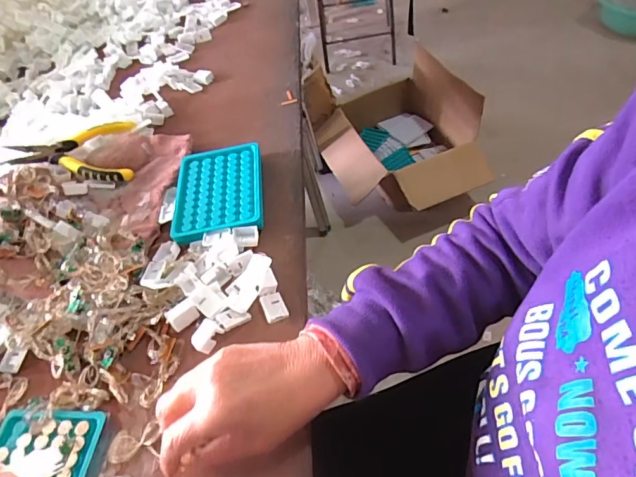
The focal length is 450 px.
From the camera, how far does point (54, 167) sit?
1.799ft

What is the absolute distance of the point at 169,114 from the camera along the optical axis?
63.7 centimetres

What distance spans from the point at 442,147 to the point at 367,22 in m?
0.92

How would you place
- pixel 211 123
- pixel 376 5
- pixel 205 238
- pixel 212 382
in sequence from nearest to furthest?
1. pixel 212 382
2. pixel 205 238
3. pixel 211 123
4. pixel 376 5

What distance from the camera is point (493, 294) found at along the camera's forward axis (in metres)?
0.35

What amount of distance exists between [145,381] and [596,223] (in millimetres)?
360

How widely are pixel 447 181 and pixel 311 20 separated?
4.272 feet

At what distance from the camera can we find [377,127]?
1.57 m

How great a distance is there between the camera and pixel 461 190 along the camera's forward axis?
1.25m

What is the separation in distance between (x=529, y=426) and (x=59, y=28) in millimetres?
954

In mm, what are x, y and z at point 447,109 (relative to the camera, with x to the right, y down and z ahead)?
(404, -403, 1383)

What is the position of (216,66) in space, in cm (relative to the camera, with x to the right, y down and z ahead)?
(-15.6, -26.4, 68.6)

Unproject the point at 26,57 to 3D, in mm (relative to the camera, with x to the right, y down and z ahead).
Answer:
(-529, -329, 818)

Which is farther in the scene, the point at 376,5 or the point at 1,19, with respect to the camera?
the point at 376,5

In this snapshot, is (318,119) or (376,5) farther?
(376,5)

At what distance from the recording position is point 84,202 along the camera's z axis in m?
0.53

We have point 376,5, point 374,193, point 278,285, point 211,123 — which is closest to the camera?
point 278,285

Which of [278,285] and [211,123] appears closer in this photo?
[278,285]

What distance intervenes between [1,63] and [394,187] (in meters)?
0.94

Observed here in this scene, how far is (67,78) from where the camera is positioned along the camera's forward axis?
723 millimetres

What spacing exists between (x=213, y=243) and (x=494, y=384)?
29.0 centimetres

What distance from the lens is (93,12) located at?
854 mm

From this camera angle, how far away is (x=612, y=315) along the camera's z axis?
0.22 meters
